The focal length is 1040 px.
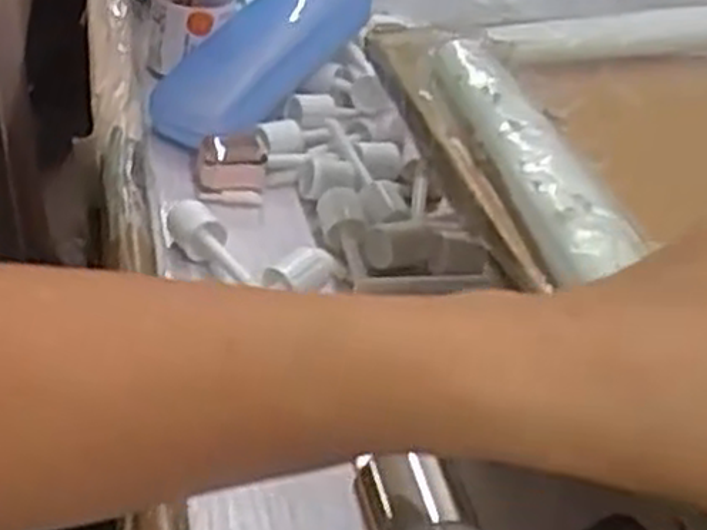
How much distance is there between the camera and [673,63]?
0.446 meters

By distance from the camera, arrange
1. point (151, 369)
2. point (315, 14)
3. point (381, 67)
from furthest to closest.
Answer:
point (315, 14) → point (381, 67) → point (151, 369)

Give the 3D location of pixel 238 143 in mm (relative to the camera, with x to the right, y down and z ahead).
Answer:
(-55, -59, 498)

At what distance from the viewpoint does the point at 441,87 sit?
0.395 m

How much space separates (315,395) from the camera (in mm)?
221

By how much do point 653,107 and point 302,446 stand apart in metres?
0.263

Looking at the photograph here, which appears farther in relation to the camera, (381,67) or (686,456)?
(381,67)

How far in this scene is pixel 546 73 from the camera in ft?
1.382

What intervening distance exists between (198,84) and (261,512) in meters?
0.237

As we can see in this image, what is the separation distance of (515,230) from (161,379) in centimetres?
16.2

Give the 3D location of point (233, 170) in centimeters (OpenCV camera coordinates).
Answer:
(-5.8, -4.5, 49.4)

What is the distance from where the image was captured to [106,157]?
0.497m

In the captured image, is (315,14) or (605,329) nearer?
(605,329)

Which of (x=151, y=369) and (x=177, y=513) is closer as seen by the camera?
(x=151, y=369)

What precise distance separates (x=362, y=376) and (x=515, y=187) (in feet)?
0.479

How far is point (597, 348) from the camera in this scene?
0.725 feet

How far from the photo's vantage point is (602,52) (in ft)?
1.418

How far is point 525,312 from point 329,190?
26.3cm

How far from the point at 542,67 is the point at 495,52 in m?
0.021

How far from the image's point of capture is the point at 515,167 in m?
0.349

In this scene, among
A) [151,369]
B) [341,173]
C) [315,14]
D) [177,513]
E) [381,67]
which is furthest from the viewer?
[315,14]

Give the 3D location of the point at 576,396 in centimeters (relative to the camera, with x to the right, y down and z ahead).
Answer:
(4.4, 2.6, 21.7)

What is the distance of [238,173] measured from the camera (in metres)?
0.497
